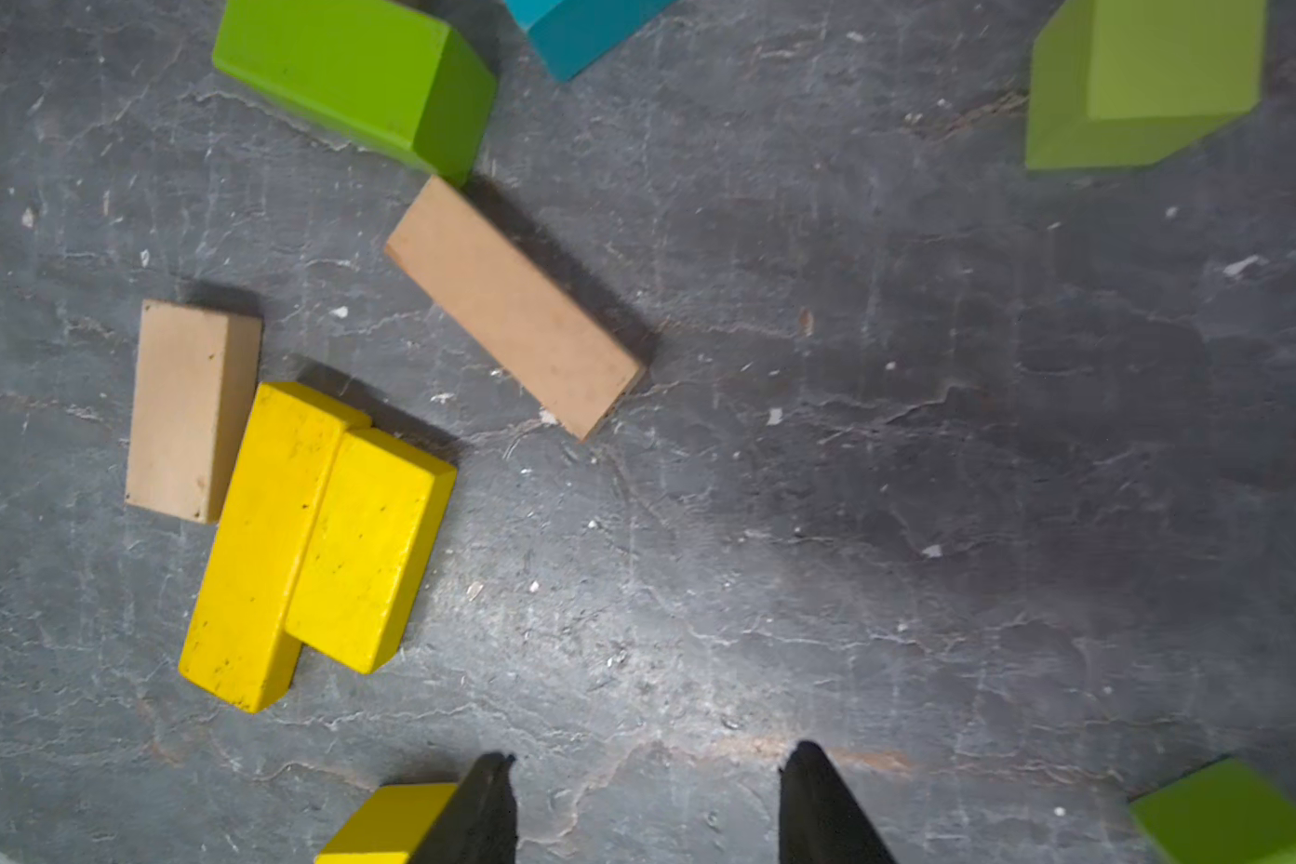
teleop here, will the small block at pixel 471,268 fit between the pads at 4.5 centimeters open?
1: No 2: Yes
2
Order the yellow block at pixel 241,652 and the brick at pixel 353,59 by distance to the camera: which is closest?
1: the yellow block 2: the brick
2
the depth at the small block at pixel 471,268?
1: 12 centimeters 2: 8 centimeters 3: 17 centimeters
3
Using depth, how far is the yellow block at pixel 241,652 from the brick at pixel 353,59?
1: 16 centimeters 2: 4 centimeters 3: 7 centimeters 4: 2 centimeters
1
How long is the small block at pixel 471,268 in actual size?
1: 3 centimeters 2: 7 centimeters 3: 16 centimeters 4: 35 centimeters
2
